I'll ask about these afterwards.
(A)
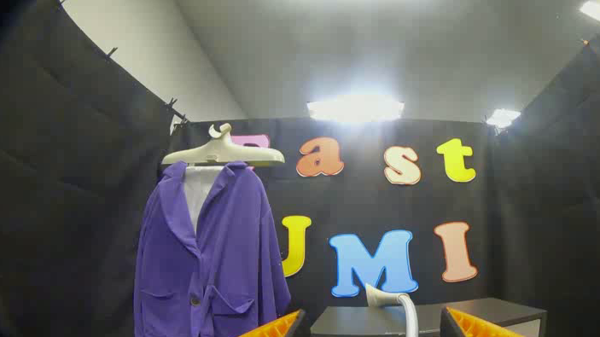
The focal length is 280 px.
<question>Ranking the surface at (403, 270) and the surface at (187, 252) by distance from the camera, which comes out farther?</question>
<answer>surface at (403, 270)</answer>
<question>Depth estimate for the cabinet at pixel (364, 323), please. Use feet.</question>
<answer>1.7</answer>
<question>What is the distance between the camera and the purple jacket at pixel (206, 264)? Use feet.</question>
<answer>1.9</answer>
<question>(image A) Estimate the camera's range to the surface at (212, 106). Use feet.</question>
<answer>9.8</answer>
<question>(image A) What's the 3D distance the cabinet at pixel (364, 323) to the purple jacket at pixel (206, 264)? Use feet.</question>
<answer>1.3</answer>
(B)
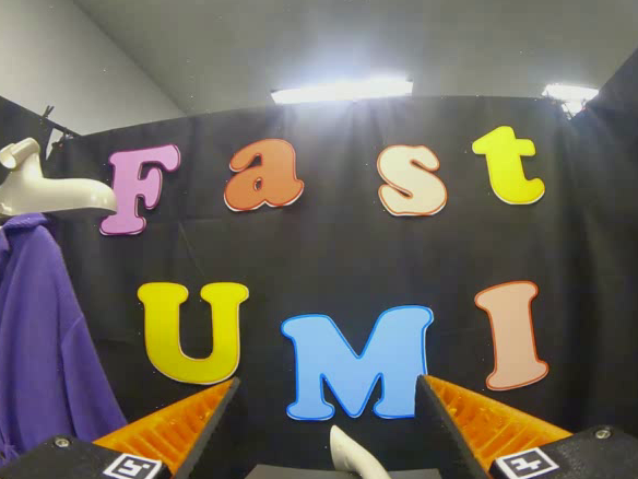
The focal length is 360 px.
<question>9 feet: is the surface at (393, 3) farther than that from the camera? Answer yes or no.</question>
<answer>no</answer>
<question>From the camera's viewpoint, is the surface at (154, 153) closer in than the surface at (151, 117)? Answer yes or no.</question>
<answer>yes</answer>
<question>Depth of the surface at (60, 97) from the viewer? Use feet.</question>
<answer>5.1</answer>
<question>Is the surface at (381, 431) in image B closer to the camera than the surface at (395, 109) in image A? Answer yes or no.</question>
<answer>yes</answer>
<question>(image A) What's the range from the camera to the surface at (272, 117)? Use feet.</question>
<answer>13.3</answer>
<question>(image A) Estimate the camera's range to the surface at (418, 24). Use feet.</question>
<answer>6.9</answer>
